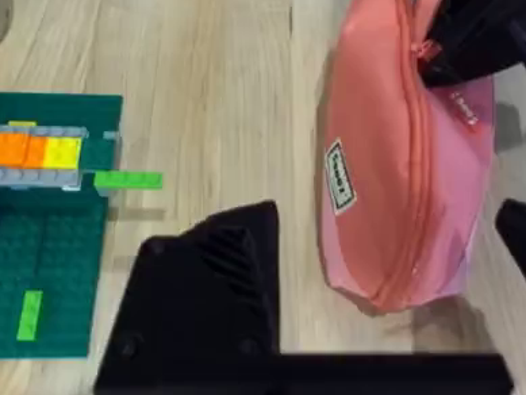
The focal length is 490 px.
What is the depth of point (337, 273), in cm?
26.9
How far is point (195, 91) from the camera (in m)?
0.326
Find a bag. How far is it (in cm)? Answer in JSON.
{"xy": [409, 133], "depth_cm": 22.6}
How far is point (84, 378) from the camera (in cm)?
24.7
